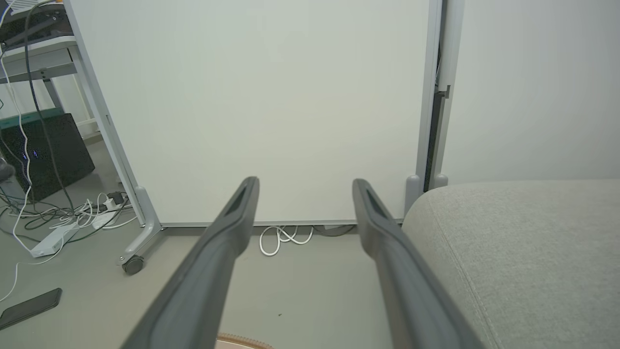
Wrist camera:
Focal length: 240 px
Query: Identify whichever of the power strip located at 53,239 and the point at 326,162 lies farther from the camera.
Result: The power strip located at 53,239.
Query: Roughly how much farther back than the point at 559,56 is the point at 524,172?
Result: 14.1 cm.
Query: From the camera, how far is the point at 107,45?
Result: 65.9 cm.
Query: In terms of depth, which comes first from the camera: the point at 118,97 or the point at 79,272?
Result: The point at 118,97.
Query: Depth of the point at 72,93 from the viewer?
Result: 203.8 cm.
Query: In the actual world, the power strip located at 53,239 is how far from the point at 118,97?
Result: 80.0 cm.
